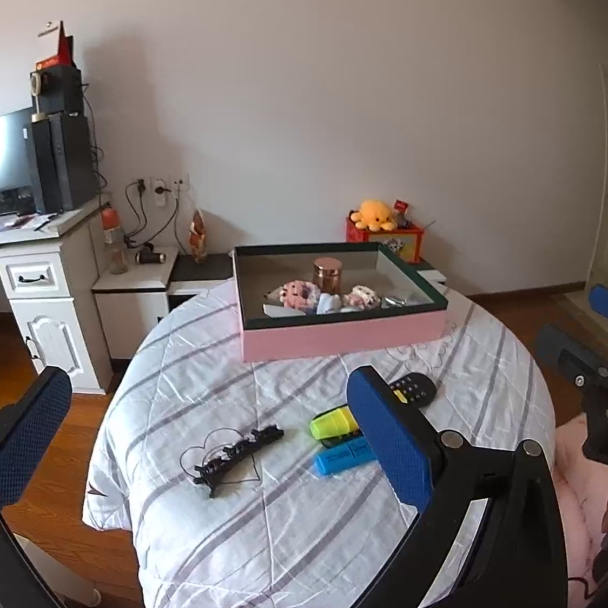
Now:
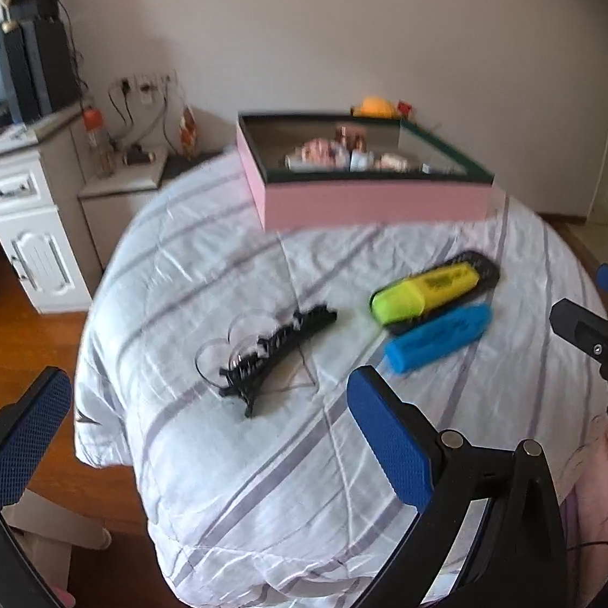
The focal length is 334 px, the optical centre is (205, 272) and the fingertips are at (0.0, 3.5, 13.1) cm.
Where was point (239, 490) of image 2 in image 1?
[201, 542]
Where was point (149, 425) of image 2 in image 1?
[145, 498]
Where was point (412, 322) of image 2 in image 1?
[342, 438]
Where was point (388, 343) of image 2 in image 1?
[318, 454]
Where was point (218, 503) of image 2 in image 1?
[187, 550]
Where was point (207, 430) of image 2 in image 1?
[183, 503]
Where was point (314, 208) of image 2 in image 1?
[284, 345]
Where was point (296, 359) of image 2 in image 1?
[249, 462]
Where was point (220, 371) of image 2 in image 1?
[195, 467]
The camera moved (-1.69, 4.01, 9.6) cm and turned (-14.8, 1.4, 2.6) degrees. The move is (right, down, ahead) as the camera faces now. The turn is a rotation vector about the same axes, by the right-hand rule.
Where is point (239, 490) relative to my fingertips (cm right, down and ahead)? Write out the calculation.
Match in image 1: (201, 542)
Lens distortion: too large to triangulate
Depth ≈ 13.6 cm
Right of the camera ≈ 1.6 cm
Down from the camera ≈ 10.5 cm
Offset = (right, down, depth) − fingertips = (1.6, 10.5, 13.6) − (0.0, 3.5, 13.1) = (1.6, 7.0, 0.5) cm
Between the fingers? no
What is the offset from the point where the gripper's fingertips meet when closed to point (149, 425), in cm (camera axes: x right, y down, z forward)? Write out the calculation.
Match in image 1: (145, 498)
Lens distortion: too large to triangulate
Depth ≈ 17.3 cm
Right of the camera ≈ -3.2 cm
Down from the camera ≈ 8.6 cm
Offset = (right, down, depth) − fingertips = (-3.2, 8.6, 17.3) − (0.0, 3.5, 13.1) = (-3.2, 5.1, 4.2) cm
Between the fingers? no
